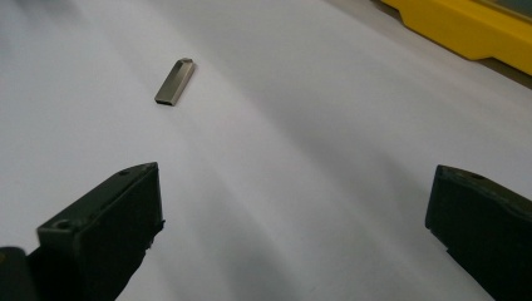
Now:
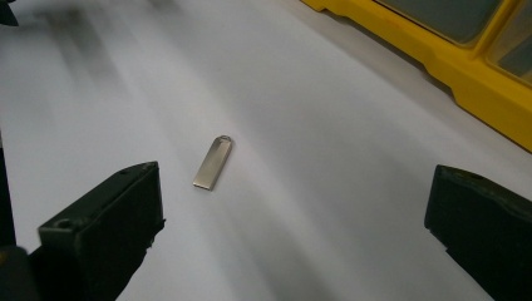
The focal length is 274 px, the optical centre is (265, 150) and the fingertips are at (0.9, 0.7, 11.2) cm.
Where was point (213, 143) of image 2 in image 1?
[175, 66]
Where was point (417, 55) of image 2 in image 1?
out of view
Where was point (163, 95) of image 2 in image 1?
[125, 31]
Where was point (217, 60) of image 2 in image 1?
out of view
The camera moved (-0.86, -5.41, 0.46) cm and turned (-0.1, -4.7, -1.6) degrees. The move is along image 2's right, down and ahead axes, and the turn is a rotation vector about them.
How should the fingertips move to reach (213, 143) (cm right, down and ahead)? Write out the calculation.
In image 1: (175, 66)
Lens distortion: small
Corrected for the turn = (175, 66) rotated by (0.1, 4.7, 1.6) degrees = (202, 65)
Disparity in y = 65 - 143 = -78 px
Pixels from centre = 65 - 150 = -85 px
Depth = (focal length * move down - pixels from centre * move ahead) / disparity = (274 * (-5.41) - (-85) * 0.46) / (-78) = (-1482.34 - (-39.1)) / (-78) = -1443.24 / (-78) = 18.5 cm
Right of the camera = (x - centre x) * depth / focal length = (213 - 265) * 18.5 / 274 = -3.5 cm
Down from the camera = (y - centre y) * depth / focal length = (143 - 150) * 18.5 / 274 = -0.5 cm
From the fingertips = (right, down, depth) - fingertips = (-3.5, -0.5, 18.5) - (0.9, 0.7, 11.2) = (-4.4, -1.2, 7.3) cm
Between the fingers? no
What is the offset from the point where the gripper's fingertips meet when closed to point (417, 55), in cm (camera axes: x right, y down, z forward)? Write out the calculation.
In image 1: out of view, so can't triangulate
Depth by eye: about 18.6 cm
Right of the camera = (x - centre x) * depth / focal length = (417 - 265) * 18.6 / 274 = 10.3 cm
Down from the camera = (y - centre y) * depth / focal length = (55 - 150) * 18.6 / 274 = -6.4 cm
From the fingertips = (right, down, depth) - fingertips = (10.3, -6.4, 18.6) - (0.9, 0.7, 11.2) = (9.4, -7.1, 7.4) cm
Between the fingers? no
